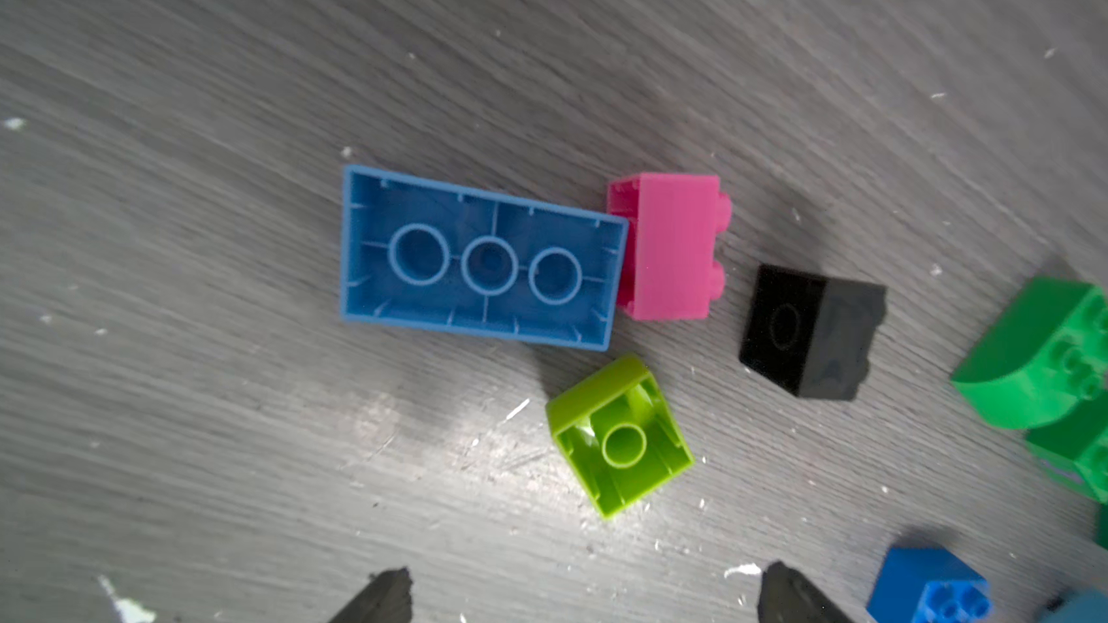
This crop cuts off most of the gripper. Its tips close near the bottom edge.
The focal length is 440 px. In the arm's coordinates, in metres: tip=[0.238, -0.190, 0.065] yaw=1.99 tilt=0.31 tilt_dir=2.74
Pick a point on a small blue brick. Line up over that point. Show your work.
Small blue brick: pixel (928, 601)
Going straight down, the gripper lands at: (544, 467)
Error right in the picture ≈ 0.149 m
Error up in the picture ≈ -0.063 m
Picture right, in the arm's axes = (cos(yaw), sin(yaw)) = (cos(1.99), sin(1.99)) = (-0.407, 0.913)
Picture up, in the arm's axes = (-sin(yaw), cos(yaw)) = (-0.913, -0.407)
Move = error right × picture right + error up × picture up = 0.149 × (-0.407, 0.913) + (-0.063) × (-0.913, -0.407) = (-0.003, 0.162) m
Target = tip + move = (0.238, -0.190) + (-0.003, 0.162) = (0.235, -0.028) m
Distance to move = √((-0.003)² + 0.162²) = 0.162 m
Already lined up (within 0.02 m)? 0.162 ≥ 0.02, so no
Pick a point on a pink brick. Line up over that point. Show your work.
Pink brick: pixel (675, 209)
Going straight down, the gripper lands at: (544, 467)
Error right in the picture ≈ 0.026 m
Error up in the picture ≈ 0.076 m
Picture right, in the arm's axes = (cos(yaw), sin(yaw)) = (cos(1.99), sin(1.99)) = (-0.407, 0.913)
Picture up, in the arm's axes = (-sin(yaw), cos(yaw)) = (-0.913, -0.407)
Move = error right × picture right + error up × picture up = 0.026 × (-0.407, 0.913) + 0.076 × (-0.913, -0.407) = (-0.080, -0.007) m
Target = tip + move = (0.238, -0.190) + (-0.080, -0.007) = (0.158, -0.197) m
Distance to move = √((-0.080)² + (-0.007)²) = 0.080 m
Already lined up (within 0.02 m)? 0.080 ≥ 0.02, so no
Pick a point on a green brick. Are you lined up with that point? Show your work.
Green brick: pixel (615, 430)
Going straight down, the gripper lands at: (544, 467)
Error right in the picture ≈ 0.017 m
Error up in the picture ≈ 0.021 m
Picture right, in the arm's axes = (cos(yaw), sin(yaw)) = (cos(1.99), sin(1.99)) = (-0.407, 0.913)
Picture up, in the arm's axes = (-sin(yaw), cos(yaw)) = (-0.913, -0.407)
Move = error right × picture right + error up × picture up = 0.017 × (-0.407, 0.913) + 0.021 × (-0.913, -0.407) = (-0.026, 0.007) m
Target = tip + move = (0.238, -0.190) + (-0.026, 0.007) = (0.212, -0.183) m
Distance to move = √((-0.026)² + 0.007²) = 0.027 m
Lined up (within 0.02 m)? 0.027 ≥ 0.02, so no
